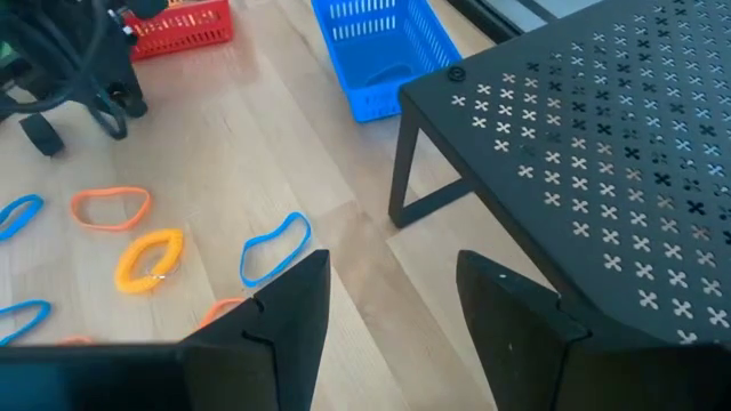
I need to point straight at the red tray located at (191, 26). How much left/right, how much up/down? Roughly 0.20 meters left and 0.10 meters up.
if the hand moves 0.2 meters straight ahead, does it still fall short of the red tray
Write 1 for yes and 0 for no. 1
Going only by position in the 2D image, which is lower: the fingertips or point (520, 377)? In the 2D image, point (520, 377) appears lower than the fingertips.
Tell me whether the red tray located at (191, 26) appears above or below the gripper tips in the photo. The red tray located at (191, 26) appears above the gripper tips in the photo.
